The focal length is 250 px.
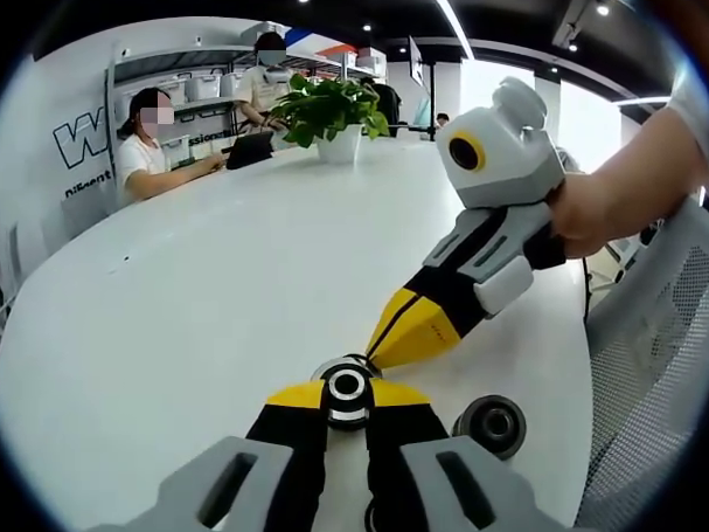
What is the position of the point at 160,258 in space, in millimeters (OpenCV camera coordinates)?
(-283, -12, 280)

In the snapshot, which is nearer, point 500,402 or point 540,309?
point 500,402

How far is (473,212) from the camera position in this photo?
15.1 cm

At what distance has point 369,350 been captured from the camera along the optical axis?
13.9 cm

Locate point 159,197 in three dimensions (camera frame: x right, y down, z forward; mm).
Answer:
(-686, -245, 646)

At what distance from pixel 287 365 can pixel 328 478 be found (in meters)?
0.08

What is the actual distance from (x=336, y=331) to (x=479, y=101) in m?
5.34

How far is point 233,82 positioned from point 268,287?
2324 millimetres

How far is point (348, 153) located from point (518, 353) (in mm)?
717

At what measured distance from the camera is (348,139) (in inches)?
27.12

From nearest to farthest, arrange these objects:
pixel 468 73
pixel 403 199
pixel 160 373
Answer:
1. pixel 160 373
2. pixel 403 199
3. pixel 468 73

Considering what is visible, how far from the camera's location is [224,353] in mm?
159

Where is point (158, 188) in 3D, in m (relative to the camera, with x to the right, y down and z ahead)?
(-0.732, -0.290, 0.675)

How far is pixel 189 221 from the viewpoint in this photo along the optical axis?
1.295 ft

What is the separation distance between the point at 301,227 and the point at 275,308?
160mm

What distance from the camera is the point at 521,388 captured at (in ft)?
0.41

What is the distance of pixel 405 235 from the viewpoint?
309 millimetres

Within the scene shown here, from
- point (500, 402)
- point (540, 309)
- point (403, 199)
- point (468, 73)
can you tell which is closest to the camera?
point (500, 402)

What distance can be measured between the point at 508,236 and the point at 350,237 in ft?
0.70

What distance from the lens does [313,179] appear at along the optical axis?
0.57 metres

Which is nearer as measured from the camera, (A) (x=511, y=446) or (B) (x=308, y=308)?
(A) (x=511, y=446)

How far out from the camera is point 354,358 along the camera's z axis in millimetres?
141

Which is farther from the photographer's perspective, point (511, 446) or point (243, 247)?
point (243, 247)
